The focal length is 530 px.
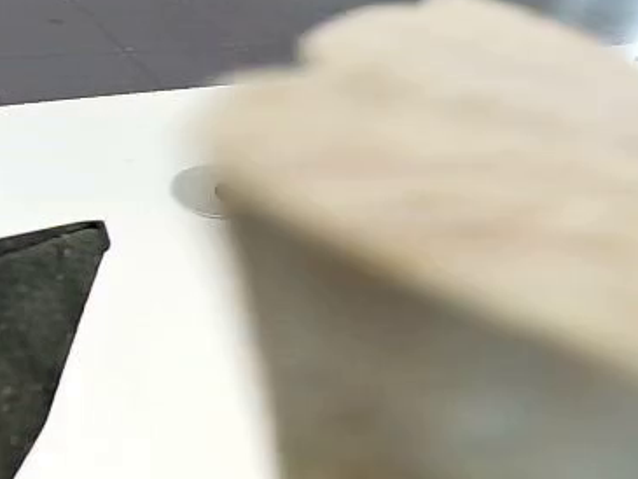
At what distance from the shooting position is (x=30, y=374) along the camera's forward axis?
0.262ft

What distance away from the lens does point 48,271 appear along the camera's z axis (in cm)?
8.4

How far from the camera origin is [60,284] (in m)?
0.087

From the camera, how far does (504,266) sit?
0.052 metres

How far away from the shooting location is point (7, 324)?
0.076 metres

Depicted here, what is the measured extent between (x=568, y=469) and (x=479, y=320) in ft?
0.057

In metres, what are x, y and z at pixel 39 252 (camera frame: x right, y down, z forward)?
(-0.040, 0.002, 0.083)

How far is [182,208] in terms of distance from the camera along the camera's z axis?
391 millimetres

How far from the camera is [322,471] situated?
69mm

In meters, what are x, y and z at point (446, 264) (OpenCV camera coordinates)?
(0.013, 0.003, 0.052)

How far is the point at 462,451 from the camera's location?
55 millimetres

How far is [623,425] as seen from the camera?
0.049 m

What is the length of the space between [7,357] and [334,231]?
4.8 centimetres

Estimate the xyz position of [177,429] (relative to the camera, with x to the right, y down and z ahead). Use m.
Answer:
(-0.066, 0.090, 0.270)

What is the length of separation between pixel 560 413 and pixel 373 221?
2.7cm
